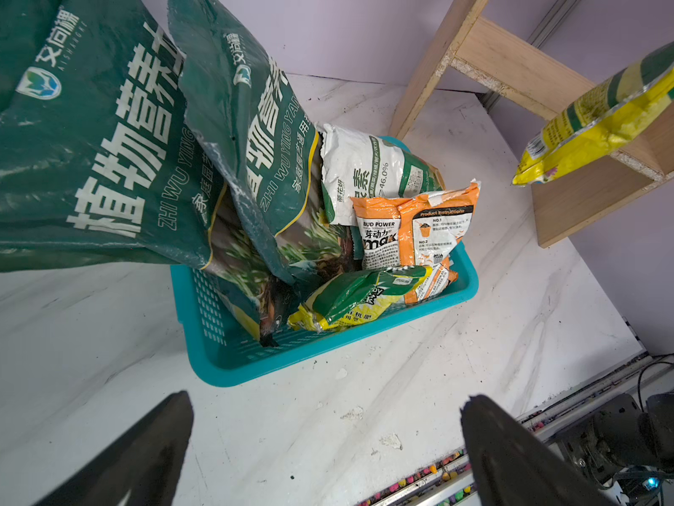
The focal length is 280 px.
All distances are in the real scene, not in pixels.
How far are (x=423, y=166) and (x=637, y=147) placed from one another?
38.0 cm

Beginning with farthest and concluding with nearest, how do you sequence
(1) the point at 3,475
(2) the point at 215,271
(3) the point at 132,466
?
(1) the point at 3,475 > (2) the point at 215,271 > (3) the point at 132,466

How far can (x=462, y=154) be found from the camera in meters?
0.69

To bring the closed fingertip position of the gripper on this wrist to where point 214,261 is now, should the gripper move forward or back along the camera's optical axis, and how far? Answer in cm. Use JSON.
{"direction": "forward", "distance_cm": 9.6}

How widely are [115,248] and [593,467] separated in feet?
2.05

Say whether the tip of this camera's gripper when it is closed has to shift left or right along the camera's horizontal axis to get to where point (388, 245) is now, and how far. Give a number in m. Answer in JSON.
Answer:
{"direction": "right", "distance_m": 0.056}

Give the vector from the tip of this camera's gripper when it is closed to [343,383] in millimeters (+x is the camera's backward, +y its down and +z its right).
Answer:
(-274, 110, 9)

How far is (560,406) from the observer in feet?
1.49

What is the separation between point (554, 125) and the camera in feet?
0.92

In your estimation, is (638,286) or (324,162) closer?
(324,162)

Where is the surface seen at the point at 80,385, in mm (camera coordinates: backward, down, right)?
(-291, 128, -266)

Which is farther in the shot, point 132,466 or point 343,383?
point 343,383

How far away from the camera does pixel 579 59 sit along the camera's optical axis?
667 mm

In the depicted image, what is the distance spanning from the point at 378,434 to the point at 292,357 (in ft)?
0.59

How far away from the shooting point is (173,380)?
0.32 meters

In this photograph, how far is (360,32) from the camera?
0.58 metres

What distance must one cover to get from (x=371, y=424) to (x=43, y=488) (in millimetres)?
326

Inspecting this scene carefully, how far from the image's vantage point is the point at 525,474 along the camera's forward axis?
0.07 metres

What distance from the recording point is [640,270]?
22.89 inches

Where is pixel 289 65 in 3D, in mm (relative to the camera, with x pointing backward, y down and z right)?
(-599, -373, -102)

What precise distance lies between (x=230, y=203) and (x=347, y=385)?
0.869ft

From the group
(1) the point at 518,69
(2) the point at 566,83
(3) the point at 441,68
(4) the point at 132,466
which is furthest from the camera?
(2) the point at 566,83

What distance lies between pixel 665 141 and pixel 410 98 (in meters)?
0.41

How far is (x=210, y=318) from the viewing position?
29.8 cm

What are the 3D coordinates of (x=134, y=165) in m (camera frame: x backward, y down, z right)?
(-0.167, -0.049, -0.121)

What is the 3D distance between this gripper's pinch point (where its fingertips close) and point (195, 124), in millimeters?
135
